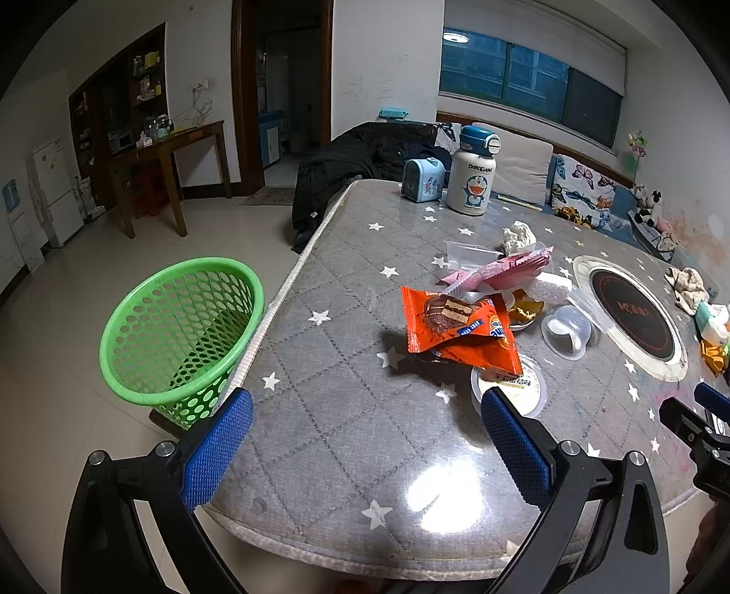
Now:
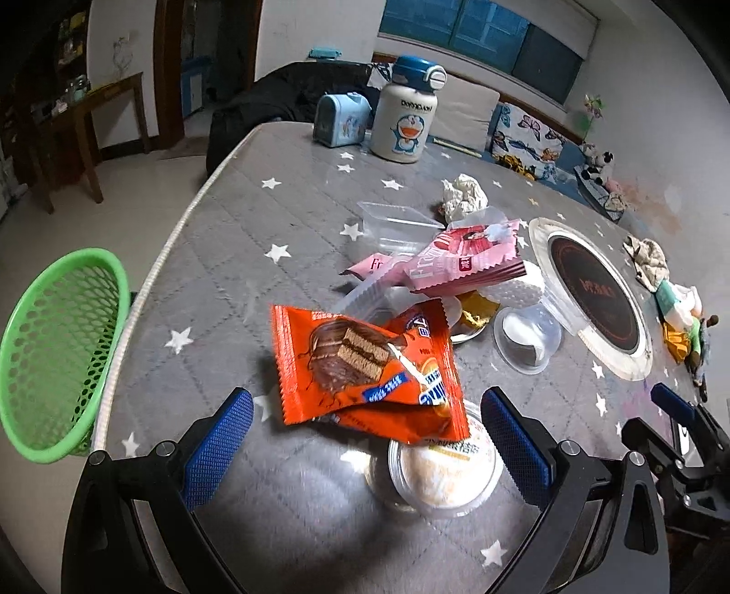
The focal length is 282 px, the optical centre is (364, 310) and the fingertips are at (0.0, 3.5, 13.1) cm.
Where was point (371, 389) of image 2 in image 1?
[462, 328]
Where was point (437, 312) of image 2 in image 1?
[499, 300]
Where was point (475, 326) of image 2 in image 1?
[526, 318]
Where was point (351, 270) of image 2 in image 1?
[443, 280]
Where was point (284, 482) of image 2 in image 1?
[395, 407]
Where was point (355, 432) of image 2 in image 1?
[449, 369]
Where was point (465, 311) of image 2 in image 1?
[518, 307]
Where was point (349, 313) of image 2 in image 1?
[447, 293]
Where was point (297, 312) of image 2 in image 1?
[416, 292]
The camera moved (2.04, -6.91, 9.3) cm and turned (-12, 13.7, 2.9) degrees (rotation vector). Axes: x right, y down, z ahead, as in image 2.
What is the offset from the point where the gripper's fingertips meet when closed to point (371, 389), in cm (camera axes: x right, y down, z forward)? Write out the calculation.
Match in image 1: (462, 328)
Lens distortion: small
Without the rotation = (462, 328) rotated by (12, -13.7, -2.9) degrees = (391, 266)
Disparity in y = 266 − 389 = -123 px
Pixels from centre = 266 − 310 = -44 px
Depth = (focal length × move down − pixels from centre × move ahead) / disparity = (282 × (-6.91) − (-44) × 9.3) / (-123) = (-1948.62 − (-409.2)) / (-123) = -1539.42 / (-123) = 12.5 cm
Right of the camera = (x − centre x) × depth / focal length = (371 − 364) × 12.5 / 282 = 0.3 cm
Down from the camera = (y − centre y) × depth / focal length = (389 − 310) × 12.5 / 282 = 3.5 cm
Offset = (right, down, depth) − fingertips = (0.3, 3.5, 12.5) − (0.0, 3.5, 13.1) = (0.3, 0.0, -0.6) cm
If I closed now, would that point be between the fingertips? yes
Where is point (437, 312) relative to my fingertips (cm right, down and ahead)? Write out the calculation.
Match in image 1: (499, 300)
Lens distortion: small
Without the rotation = (499, 300) rotated by (12, -13.7, -2.9) degrees = (424, 238)
Disparity in y = 238 − 312 = -74 px
Pixels from centre = 238 − 310 = -72 px
Depth = (focal length × move down − pixels from centre × move ahead) / disparity = (282 × (-6.91) − (-72) × 9.3) / (-74) = (-1948.62 − (-669.6)) / (-74) = -1279.02 / (-74) = 17.3 cm
Right of the camera = (x − centre x) × depth / focal length = (437 − 364) × 17.3 / 282 = 4.5 cm
Down from the camera = (y − centre y) × depth / focal length = (312 − 310) × 17.3 / 282 = 0.1 cm
Offset = (right, down, depth) − fingertips = (4.5, 0.1, 17.3) − (0.0, 3.5, 13.1) = (4.5, -3.4, 4.2) cm
If I closed now, would that point be between the fingertips? no
